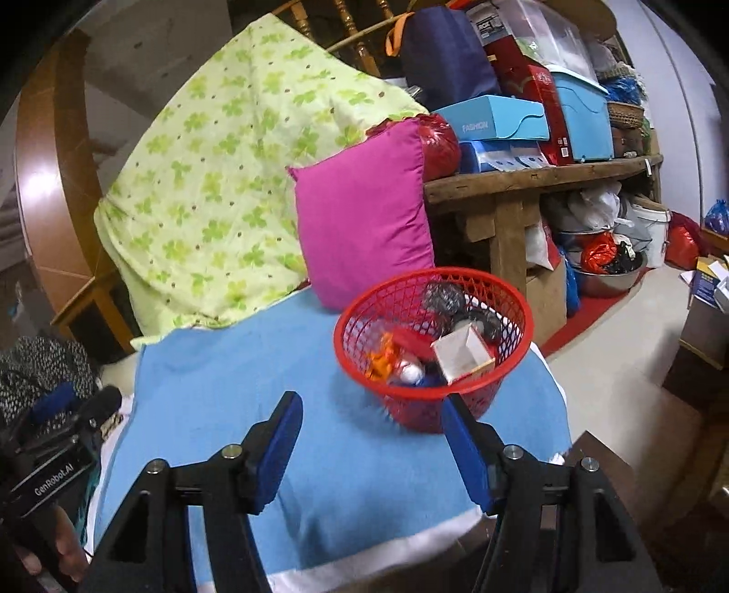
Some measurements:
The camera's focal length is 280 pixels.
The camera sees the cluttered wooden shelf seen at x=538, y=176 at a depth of 0.515 metres.
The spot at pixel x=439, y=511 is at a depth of 0.281 metres.
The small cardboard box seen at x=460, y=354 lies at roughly 0.259 metres from the camera.
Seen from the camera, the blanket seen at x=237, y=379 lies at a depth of 0.573 metres.
